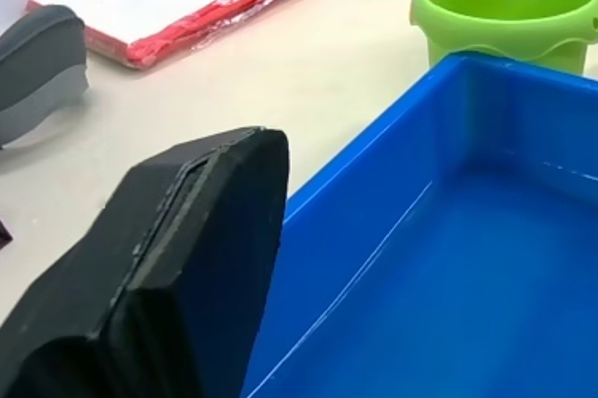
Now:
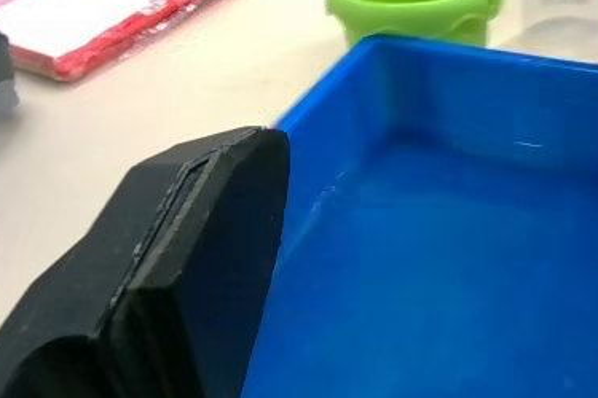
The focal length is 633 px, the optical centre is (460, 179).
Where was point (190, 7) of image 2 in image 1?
[268, 0]
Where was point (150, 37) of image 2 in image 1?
[225, 29]
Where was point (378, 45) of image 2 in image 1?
[465, 63]
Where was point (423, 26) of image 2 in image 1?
[518, 46]
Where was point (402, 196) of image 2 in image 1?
[477, 235]
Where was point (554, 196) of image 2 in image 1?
out of view
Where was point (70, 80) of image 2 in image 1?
[141, 68]
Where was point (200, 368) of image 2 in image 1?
on the gripper
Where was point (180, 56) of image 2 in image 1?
[253, 51]
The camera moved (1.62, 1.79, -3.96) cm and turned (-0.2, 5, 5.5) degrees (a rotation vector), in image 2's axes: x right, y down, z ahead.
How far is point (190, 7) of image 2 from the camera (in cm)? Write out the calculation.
Same point in image 1: (268, 0)
Lens distortion: small
With the camera's turn undone = (268, 0) rotated by (0.2, -5, -5.5) degrees = (189, 14)
Shift in y = 14 - 7 = 7 px, too small to triangulate
Estimated depth ≈ 60.4 cm
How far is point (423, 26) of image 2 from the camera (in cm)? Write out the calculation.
Same point in image 1: (518, 46)
Lens distortion: small
With the camera's turn undone = (518, 46) rotated by (0.2, -5, -5.5) degrees = (450, 42)
Shift in x = 450 - 423 = 27 px
Pixels from centre = 450 - 460 = -10 px
Depth = (focal length · move right - pixels from centre · move ahead) / shift = (633 · 1.62 - (-10) · (-3.96)) / 27 = (1025.46 - 39.6) / 27 = 985.86 / 27 = 36.5 cm
